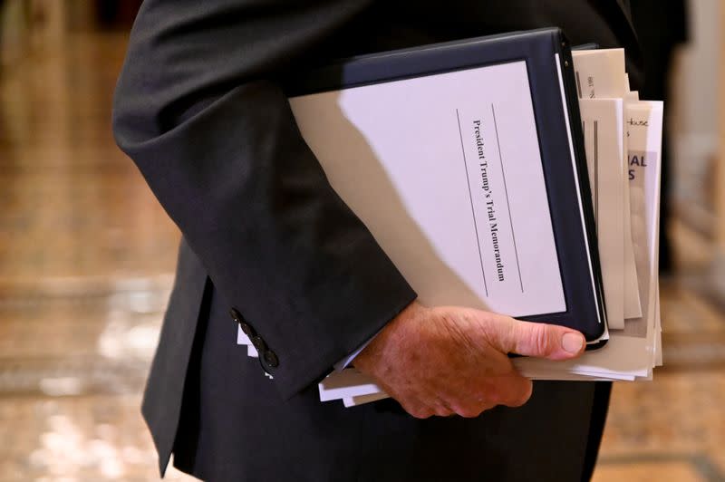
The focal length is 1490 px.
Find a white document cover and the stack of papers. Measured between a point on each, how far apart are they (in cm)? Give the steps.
White document cover: at (445, 184), depth ≈ 125.5 cm
Stack of papers: at (618, 234), depth ≈ 124.6 cm
Offset across the image ≈ 15.0 cm
Depth offset = 125.5 - 124.6 = 0.9 cm
Distance = √(offset across the image² + depth offset²) = √(15.0² + 0.9²) = 15.0 cm
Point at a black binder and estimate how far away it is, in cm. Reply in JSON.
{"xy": [549, 134], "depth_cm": 122.1}
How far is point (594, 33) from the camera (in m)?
1.346
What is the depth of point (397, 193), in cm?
127.4
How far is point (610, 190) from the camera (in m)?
1.242
